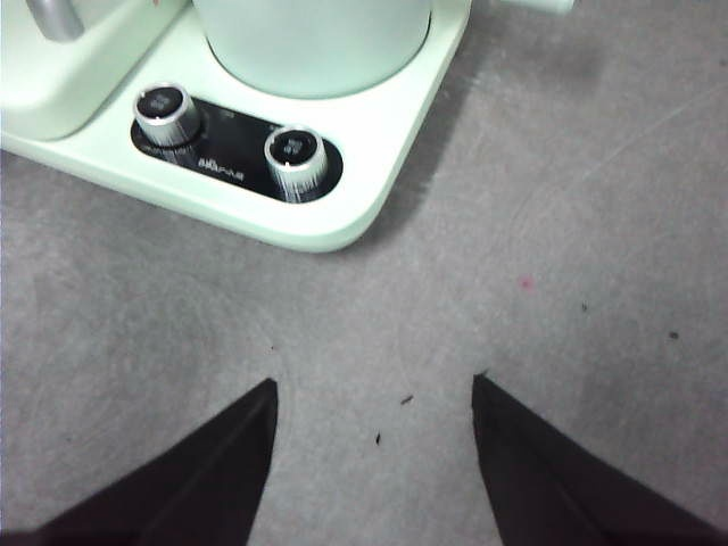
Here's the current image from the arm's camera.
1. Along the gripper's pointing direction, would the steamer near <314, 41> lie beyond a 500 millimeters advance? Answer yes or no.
no
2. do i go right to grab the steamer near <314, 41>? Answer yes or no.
no
